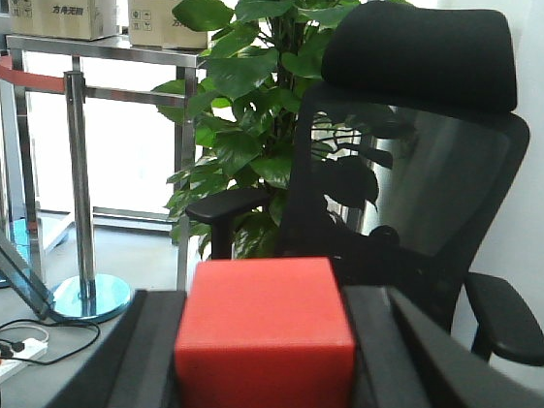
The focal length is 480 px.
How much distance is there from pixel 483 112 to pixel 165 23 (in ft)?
3.424

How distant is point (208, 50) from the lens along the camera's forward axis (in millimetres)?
1586

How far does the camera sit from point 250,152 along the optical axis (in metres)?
1.389

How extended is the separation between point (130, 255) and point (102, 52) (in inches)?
40.48

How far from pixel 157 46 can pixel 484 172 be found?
1.113 metres

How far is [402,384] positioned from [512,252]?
1158mm

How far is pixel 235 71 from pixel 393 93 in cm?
45.7

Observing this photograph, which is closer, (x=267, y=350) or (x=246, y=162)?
(x=267, y=350)

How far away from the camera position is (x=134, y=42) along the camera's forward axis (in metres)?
1.577

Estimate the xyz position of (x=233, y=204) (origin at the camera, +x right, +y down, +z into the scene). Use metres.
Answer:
(-0.084, 0.002, 1.032)

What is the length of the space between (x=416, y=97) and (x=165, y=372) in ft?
3.378

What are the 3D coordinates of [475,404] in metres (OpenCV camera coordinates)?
(0.030, 0.030, 0.074)

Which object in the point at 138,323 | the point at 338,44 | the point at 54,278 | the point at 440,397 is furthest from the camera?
the point at 54,278

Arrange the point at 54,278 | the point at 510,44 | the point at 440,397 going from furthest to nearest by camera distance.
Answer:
the point at 54,278 → the point at 510,44 → the point at 440,397

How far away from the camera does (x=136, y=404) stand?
7.9 centimetres

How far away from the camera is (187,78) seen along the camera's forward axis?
155.3 centimetres

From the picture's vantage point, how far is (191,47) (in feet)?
5.225

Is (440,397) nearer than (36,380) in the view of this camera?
Yes

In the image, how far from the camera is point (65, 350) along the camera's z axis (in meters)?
1.601

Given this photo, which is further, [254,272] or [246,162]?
[246,162]

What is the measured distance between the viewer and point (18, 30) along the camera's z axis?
1543mm

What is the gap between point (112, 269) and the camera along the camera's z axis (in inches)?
83.59

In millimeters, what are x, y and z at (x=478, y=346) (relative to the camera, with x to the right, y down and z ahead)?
(355, 245, 851)
